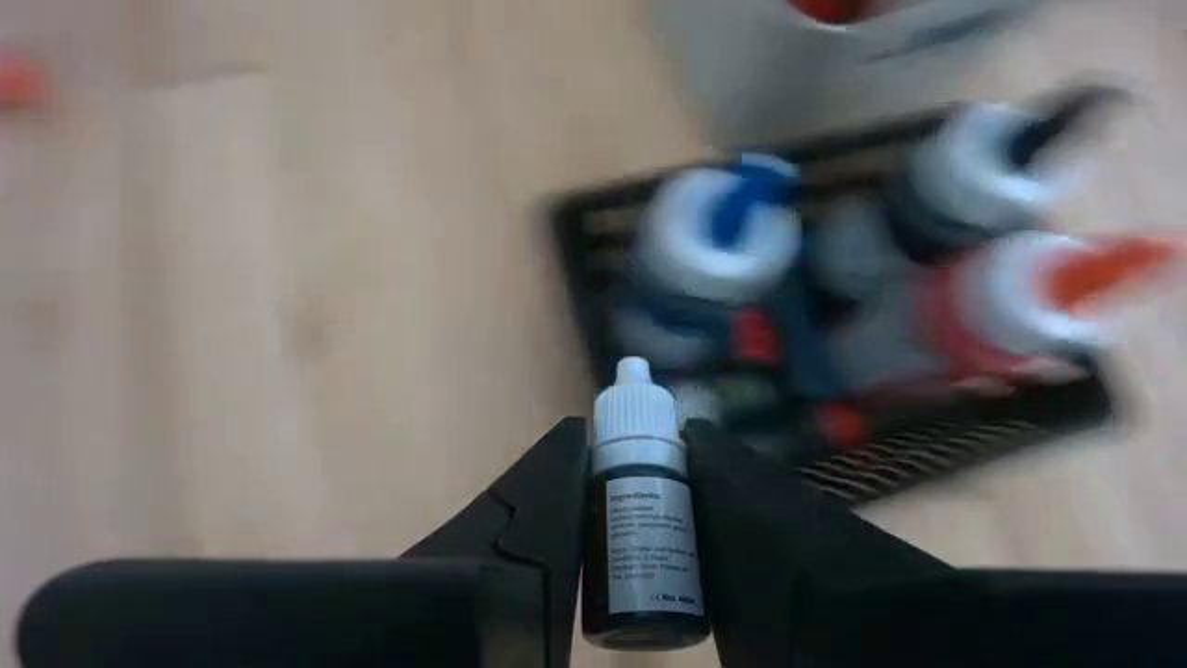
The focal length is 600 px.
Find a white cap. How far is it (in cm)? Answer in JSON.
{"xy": [637, 433], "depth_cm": 9.7}
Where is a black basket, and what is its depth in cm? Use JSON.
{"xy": [974, 429], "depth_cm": 18.0}
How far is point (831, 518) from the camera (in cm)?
6.8
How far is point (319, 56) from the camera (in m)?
0.249
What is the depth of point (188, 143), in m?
0.236
